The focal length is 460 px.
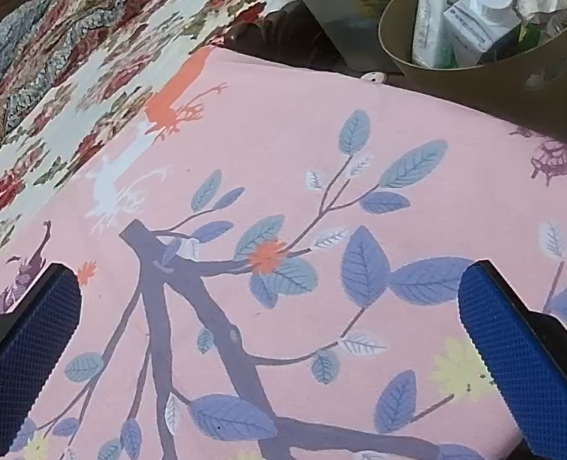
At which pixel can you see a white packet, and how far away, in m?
[429, 22], 0.417 m

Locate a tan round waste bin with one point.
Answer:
(488, 37)

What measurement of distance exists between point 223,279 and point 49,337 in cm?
21.3

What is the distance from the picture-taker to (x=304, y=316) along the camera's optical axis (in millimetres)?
258

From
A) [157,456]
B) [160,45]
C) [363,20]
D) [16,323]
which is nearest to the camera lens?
[16,323]

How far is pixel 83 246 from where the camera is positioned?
44.6cm

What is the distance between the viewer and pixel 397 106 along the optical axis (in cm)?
31.4

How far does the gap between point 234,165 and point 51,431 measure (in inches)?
10.45

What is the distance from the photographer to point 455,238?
23.5cm

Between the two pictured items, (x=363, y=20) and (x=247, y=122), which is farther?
(x=363, y=20)

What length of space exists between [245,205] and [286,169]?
0.04 meters

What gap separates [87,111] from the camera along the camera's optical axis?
3.284 feet

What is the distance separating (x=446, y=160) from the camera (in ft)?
0.87

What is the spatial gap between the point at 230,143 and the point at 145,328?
187 millimetres

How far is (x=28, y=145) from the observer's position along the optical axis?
3.753 feet

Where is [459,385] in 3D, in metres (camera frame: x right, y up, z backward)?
(0.078, -0.073, -0.190)

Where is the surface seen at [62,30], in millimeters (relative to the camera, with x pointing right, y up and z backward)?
(-830, 713, -1462)

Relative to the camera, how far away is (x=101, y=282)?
38.4 centimetres

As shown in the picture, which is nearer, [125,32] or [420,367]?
[420,367]
